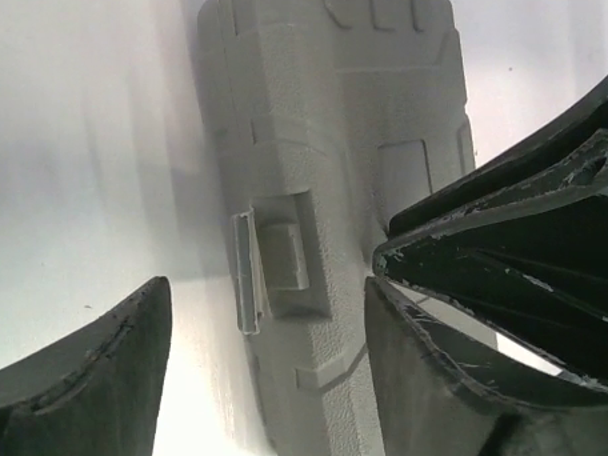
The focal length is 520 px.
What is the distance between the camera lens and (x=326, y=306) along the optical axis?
17.4 centimetres

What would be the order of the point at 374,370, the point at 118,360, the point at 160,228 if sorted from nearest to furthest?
the point at 118,360 < the point at 374,370 < the point at 160,228

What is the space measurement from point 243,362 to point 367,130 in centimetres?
10.3

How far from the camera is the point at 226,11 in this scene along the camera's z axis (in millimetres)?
171

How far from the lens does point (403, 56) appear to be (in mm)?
206

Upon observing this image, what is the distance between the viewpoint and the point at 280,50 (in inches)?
6.59

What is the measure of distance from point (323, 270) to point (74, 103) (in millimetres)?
98

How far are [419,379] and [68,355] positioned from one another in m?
0.07

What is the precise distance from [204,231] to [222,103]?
0.05 m

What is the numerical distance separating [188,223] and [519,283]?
0.11 m

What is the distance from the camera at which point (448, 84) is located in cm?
22.6

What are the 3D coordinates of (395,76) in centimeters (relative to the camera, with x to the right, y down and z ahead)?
(3.5, -5.8, 20.2)

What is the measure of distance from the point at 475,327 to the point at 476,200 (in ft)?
0.30

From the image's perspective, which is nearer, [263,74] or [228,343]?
[263,74]

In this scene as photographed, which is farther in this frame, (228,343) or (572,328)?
(228,343)

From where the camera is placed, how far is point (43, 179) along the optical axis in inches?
6.17

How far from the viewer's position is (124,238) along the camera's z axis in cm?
17.5

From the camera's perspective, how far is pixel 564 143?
0.494ft

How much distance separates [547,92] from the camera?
404mm

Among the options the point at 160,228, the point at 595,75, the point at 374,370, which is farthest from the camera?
the point at 595,75

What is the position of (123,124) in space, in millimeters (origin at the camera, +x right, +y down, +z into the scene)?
(-62, -36, 175)

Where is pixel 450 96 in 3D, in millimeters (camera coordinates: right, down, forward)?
(63, -57, 227)

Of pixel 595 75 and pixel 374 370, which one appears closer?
pixel 374 370
